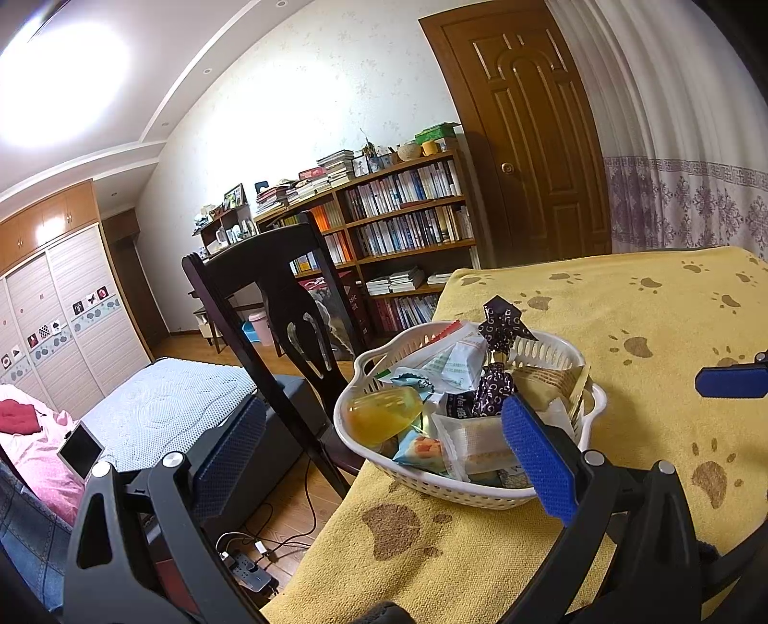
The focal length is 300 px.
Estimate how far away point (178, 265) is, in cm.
356.7
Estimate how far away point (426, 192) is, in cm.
162.8
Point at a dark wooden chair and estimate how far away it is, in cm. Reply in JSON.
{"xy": [269, 298], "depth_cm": 65.7}
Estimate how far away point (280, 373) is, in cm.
209.4
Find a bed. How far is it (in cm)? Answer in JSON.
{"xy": [159, 413], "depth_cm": 111.4}
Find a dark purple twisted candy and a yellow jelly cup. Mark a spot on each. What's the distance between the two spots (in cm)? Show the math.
Dark purple twisted candy: at (495, 379), depth ≈ 17.1 cm
Yellow jelly cup: at (382, 415), depth ≈ 18.2 cm
Difference across the image ≈ 7.4 cm
Depth difference = 18.2 - 17.1 = 1.1 cm
Total distance = √(difference across the image² + depth difference²) = √(7.4² + 1.1²) = 7.5 cm
